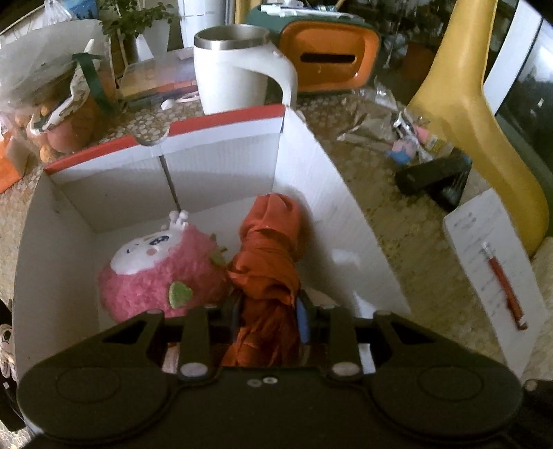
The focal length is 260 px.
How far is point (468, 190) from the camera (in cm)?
30.5
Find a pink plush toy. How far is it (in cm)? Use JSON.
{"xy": [162, 272], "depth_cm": 13.2}
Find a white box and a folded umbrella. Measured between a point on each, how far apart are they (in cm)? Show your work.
White box: at (345, 213), depth ≈ 14.2 cm
Folded umbrella: at (267, 262), depth ≈ 14.2 cm
Offset across the image ≈ 5.2 cm
Depth offset = 14.2 - 14.2 = 0.0 cm
Total distance = √(offset across the image² + depth offset²) = √(5.2² + 0.0²) = 5.2 cm
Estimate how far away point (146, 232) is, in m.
0.230
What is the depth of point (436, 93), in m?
0.562
